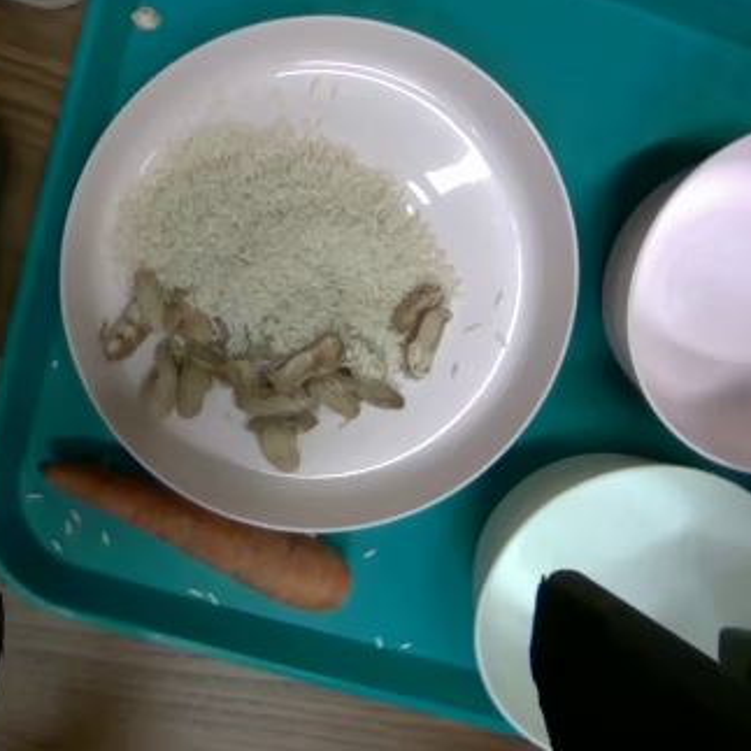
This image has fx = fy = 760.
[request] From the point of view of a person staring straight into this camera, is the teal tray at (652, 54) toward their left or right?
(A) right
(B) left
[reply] B
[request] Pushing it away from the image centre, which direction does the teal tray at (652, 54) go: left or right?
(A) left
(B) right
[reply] B
